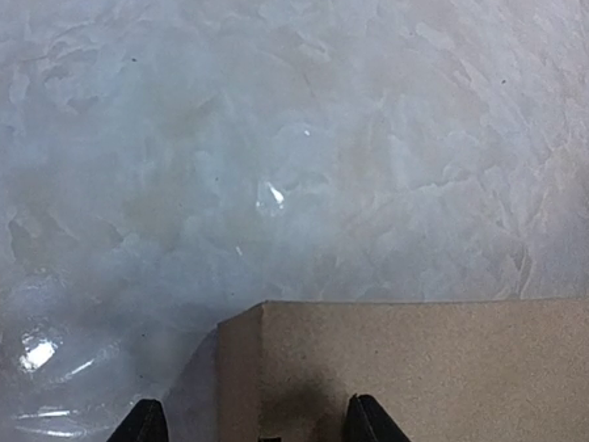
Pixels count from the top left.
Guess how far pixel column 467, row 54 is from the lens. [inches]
~9.4 inches
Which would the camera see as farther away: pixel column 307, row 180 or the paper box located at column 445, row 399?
pixel column 307, row 180
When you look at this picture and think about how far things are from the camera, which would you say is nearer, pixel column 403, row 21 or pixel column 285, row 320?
pixel column 285, row 320
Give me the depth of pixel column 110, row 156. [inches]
~6.1 inches
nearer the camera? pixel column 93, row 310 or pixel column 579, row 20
pixel column 93, row 310
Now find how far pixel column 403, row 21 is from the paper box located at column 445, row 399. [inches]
~7.6 inches
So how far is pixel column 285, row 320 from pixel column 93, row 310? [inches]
~2.8 inches
